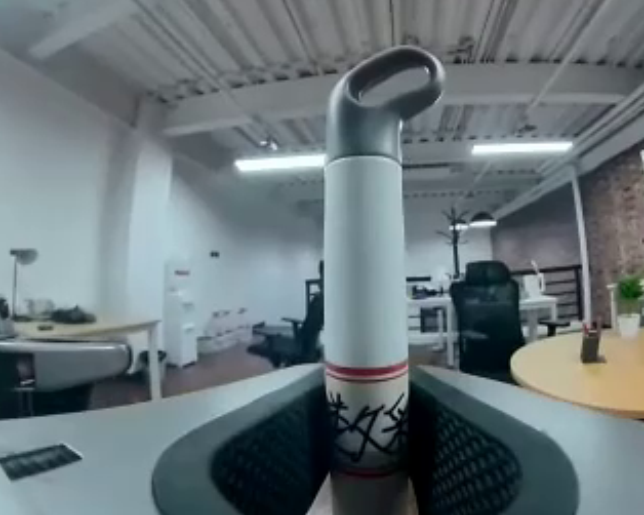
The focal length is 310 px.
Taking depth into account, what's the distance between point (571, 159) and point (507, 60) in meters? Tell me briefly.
Around 3.42 m, point to point.
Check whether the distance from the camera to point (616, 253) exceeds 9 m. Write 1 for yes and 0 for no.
0
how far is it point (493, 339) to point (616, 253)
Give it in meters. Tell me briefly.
approx 3.91 m
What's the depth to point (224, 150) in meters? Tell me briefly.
About 5.87 m from the camera.
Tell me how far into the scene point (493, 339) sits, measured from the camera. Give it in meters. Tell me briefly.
Close to 2.27 m.
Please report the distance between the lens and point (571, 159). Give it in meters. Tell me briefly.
Point (571, 159) sits about 4.72 m away.
